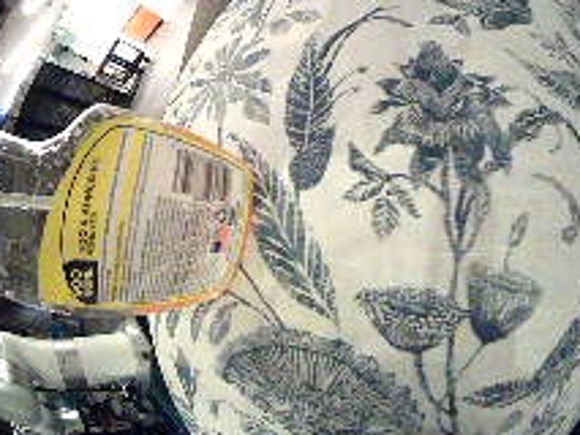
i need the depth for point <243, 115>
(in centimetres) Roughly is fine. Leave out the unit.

14

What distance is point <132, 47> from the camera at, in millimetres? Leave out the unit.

2243

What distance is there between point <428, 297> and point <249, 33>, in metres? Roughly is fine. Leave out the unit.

0.25

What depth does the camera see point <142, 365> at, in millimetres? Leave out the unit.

279

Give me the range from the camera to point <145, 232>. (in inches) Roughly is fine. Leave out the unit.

3

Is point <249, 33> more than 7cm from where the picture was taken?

yes

